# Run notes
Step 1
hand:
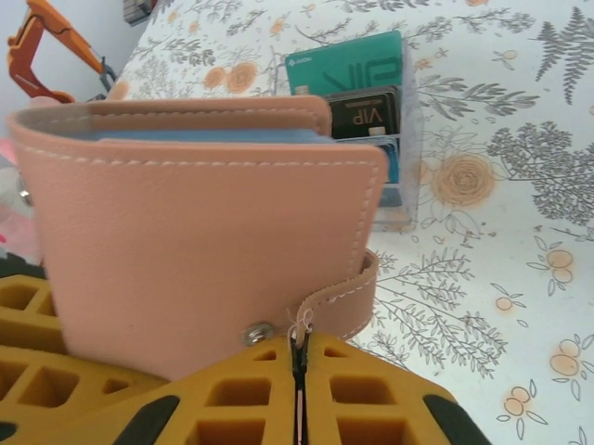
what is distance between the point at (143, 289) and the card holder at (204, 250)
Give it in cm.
1.8 centimeters.

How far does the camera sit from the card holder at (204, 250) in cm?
7.7 centimeters.

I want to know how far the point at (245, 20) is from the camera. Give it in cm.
42.7 centimeters.

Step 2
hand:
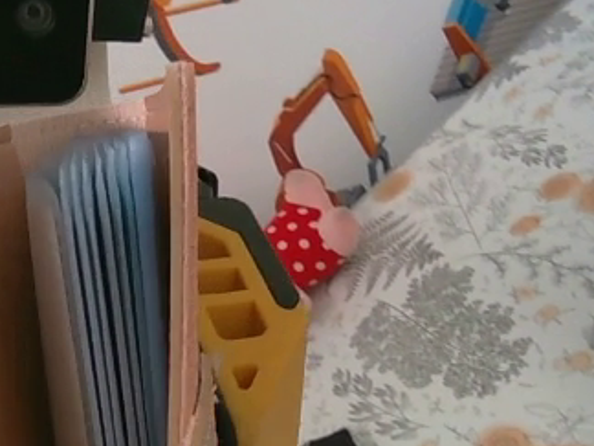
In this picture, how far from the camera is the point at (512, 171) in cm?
61.4 centimeters.

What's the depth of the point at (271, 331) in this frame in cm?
13.9 centimeters.

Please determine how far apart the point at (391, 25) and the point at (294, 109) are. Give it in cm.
13.3 centimeters.

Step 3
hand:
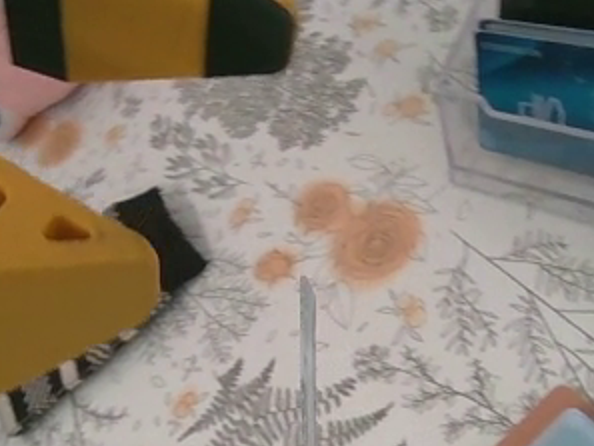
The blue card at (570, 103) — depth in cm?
31.6 centimeters.

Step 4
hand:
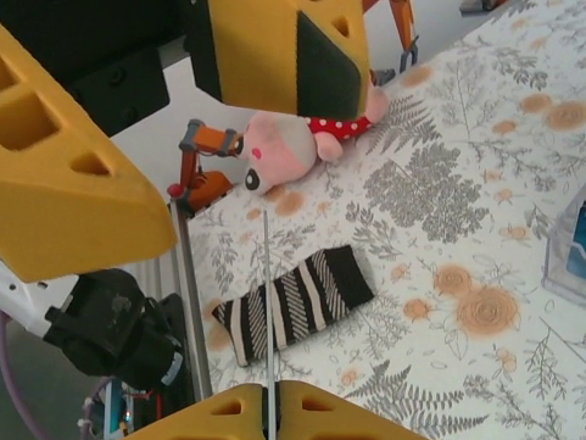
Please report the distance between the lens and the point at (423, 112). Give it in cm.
58.7 centimeters.

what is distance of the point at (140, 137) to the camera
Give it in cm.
68.8 centimeters.

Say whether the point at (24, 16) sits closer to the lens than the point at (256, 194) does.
Yes.

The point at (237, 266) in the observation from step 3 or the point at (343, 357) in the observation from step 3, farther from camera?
The point at (237, 266) in the observation from step 3.

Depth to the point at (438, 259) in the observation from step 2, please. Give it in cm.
58.8 centimeters.

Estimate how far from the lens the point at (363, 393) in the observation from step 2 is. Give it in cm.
52.7 centimeters.

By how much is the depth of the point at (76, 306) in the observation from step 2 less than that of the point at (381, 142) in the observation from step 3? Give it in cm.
31.4 centimeters.

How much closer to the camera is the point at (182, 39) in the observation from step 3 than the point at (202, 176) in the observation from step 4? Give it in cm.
56.8 centimeters.

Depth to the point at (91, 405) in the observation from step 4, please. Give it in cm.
52.8 centimeters.

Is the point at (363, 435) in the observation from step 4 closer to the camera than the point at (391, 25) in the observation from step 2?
Yes.

